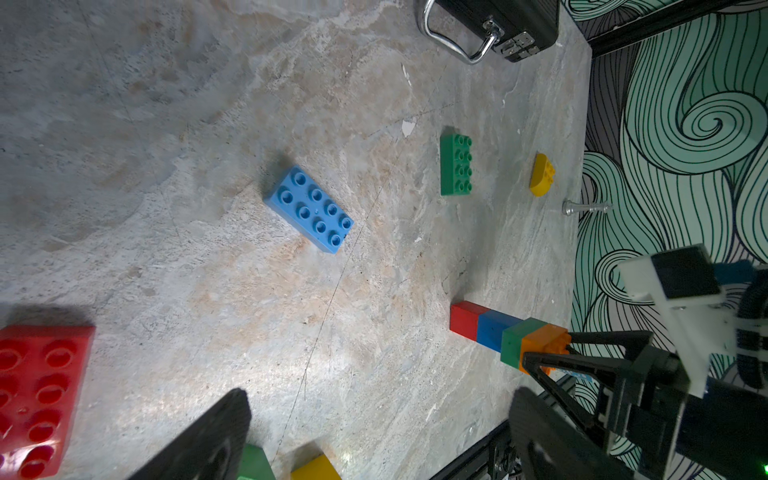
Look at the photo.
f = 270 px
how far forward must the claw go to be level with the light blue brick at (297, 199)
12.7 centimetres
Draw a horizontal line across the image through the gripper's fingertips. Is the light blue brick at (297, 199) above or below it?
above
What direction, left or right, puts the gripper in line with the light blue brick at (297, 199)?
left
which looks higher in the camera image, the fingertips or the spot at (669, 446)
the fingertips
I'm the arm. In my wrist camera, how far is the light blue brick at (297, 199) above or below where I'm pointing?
2.7 centimetres up
